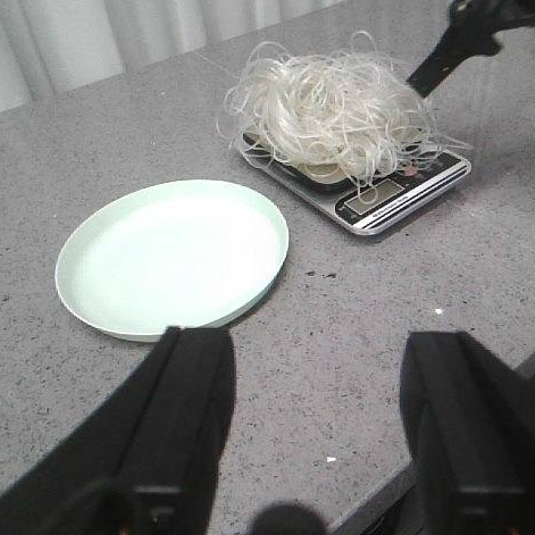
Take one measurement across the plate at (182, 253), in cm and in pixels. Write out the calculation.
Real size ≈ 17.9 cm
Edges: (56, 286), (288, 231)
Size in the image = √((288 - 56)² + (286 - 231)²) = 238 px
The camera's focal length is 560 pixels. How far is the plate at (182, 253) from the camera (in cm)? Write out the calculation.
Depth = focal length · real size / size in the image = 560 · 17.9 / 238 = 42.1 cm
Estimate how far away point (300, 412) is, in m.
0.353
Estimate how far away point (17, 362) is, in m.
0.393
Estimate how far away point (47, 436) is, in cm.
34.9
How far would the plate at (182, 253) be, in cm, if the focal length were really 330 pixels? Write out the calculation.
Depth = focal length · real size / size in the image = 330 · 17.9 / 238 = 24.8 cm
